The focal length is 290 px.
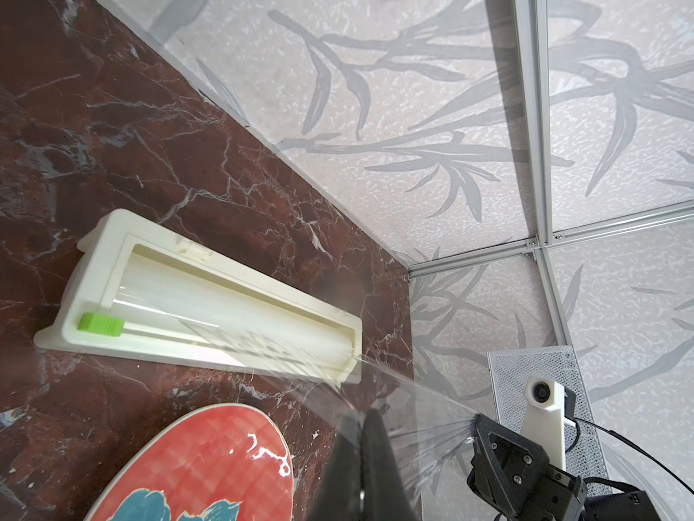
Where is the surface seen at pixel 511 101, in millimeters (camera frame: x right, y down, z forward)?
(257, -232, 439)

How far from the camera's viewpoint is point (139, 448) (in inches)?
10.53

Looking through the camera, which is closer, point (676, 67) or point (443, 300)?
point (676, 67)

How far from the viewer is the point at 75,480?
231 millimetres

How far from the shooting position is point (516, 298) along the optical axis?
2.593ft

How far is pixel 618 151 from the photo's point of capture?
513mm

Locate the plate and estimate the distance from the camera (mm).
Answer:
[209,465], 301 mm

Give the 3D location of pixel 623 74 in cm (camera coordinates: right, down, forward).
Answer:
(39.4, -24.7, 39.0)

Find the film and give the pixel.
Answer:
[420,407]

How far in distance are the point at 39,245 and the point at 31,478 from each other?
0.16 metres

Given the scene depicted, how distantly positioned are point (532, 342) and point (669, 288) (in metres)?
0.30

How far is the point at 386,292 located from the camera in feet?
2.45

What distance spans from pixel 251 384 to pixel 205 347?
0.10 meters

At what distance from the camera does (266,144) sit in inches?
19.84

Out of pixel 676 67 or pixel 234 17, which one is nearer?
pixel 234 17

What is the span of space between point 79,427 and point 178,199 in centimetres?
21.4

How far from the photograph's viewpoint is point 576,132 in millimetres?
482

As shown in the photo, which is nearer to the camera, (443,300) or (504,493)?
(504,493)

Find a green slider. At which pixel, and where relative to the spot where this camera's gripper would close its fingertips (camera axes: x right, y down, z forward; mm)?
[100,324], offset (-176, -8, 117)

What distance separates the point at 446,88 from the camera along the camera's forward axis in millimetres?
425
